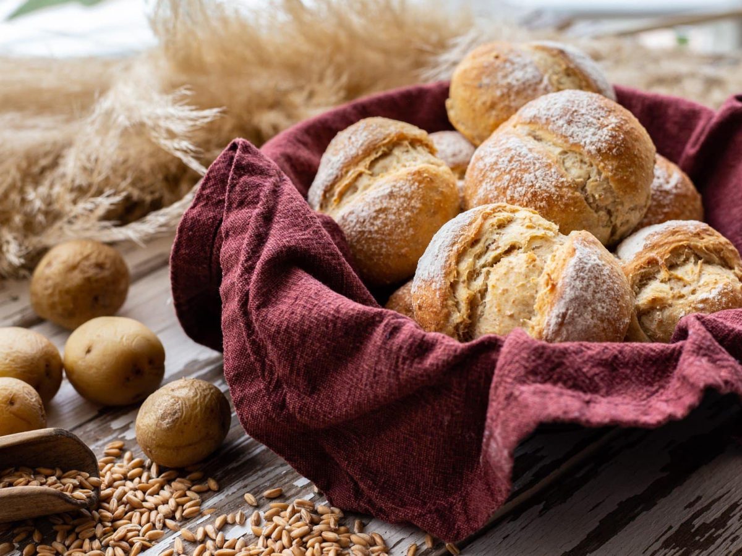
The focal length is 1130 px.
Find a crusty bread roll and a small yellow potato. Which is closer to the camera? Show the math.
Crusty bread roll: at (519, 280), depth ~ 43.8 cm
Small yellow potato: at (114, 360), depth ~ 50.8 cm
Depths: 43.8 < 50.8
Answer: crusty bread roll
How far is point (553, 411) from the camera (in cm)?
37.9
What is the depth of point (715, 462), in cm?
46.3
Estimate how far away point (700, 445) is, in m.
0.470
